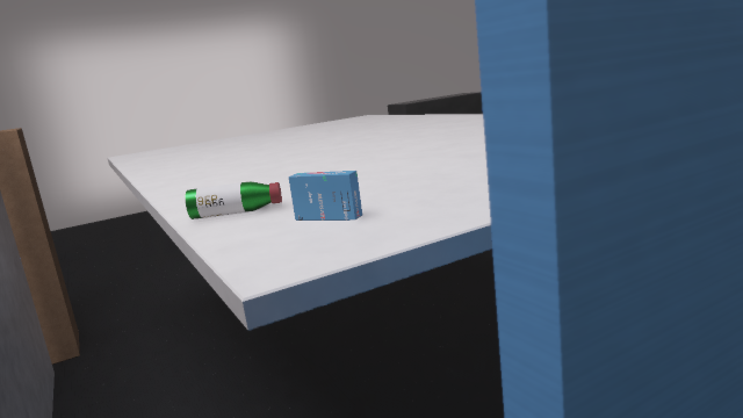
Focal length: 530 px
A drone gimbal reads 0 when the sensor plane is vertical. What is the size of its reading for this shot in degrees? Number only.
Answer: 14
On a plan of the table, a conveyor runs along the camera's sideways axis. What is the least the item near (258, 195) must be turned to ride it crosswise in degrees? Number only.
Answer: 87
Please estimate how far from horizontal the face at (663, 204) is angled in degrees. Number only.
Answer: 90
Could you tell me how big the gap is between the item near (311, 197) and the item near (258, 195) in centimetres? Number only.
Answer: 6.8
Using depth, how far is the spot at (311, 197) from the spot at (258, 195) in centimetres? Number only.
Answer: 12.0
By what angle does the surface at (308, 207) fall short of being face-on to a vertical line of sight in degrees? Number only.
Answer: 90
